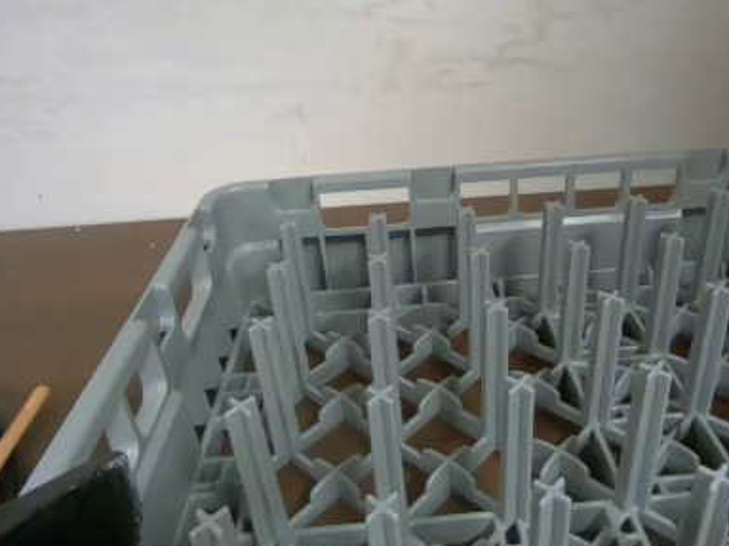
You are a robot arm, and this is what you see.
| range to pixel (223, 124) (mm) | 608 |
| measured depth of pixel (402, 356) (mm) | 395 |
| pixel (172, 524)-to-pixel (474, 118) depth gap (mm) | 311 |
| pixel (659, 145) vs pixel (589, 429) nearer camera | pixel (589, 429) |
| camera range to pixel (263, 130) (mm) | 610 |
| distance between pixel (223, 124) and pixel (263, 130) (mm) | 38 |
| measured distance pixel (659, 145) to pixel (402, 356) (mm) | 393 |
